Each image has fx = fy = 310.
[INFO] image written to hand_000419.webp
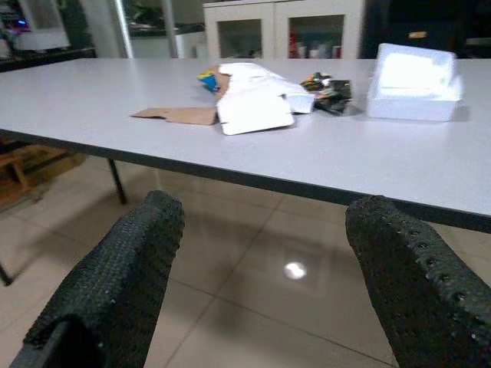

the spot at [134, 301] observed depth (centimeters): 6.4
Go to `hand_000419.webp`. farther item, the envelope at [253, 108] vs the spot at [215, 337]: spot at [215, 337]
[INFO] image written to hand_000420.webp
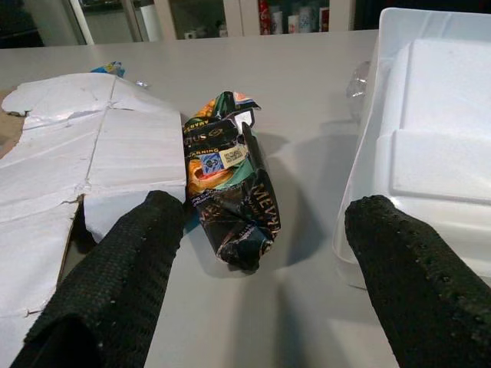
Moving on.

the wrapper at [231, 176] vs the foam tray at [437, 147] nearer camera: foam tray
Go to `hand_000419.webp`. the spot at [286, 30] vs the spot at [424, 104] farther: spot at [286, 30]
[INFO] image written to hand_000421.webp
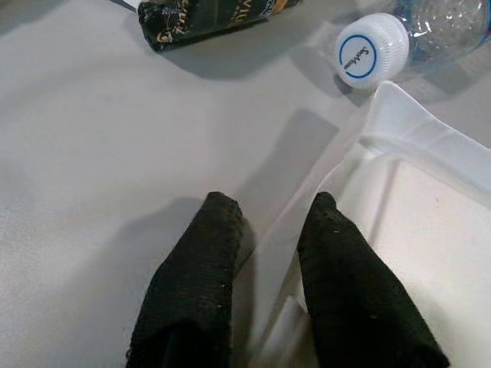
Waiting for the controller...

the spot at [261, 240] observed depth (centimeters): 10.4
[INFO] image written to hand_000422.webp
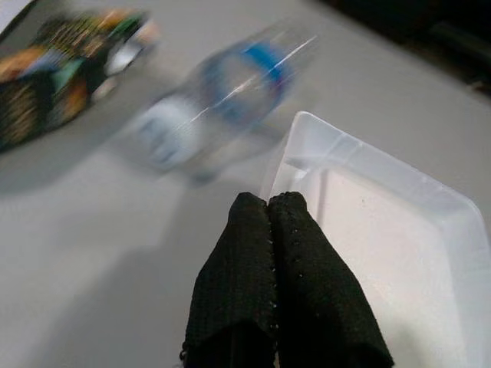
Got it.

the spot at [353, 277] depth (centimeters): 6.2
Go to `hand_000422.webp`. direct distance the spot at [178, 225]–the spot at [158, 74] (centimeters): 11.1
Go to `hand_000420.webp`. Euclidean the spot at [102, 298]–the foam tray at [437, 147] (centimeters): 12.0
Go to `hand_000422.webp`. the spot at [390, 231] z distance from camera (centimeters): 14.6
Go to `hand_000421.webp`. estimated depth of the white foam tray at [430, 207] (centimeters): 12.2
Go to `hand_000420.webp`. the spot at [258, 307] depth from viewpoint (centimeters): 12.3
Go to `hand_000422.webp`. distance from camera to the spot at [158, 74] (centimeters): 21.4
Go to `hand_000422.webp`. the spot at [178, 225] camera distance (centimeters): 16.5
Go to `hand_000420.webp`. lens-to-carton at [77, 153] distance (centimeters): 18.5
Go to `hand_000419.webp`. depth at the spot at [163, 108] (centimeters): 52.0
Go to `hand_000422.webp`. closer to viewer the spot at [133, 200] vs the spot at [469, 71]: spot at [133, 200]
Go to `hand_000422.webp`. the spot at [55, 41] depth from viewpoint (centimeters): 16.2
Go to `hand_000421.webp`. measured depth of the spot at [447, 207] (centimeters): 12.4
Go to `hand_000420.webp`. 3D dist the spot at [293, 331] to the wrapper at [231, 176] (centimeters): 8.2
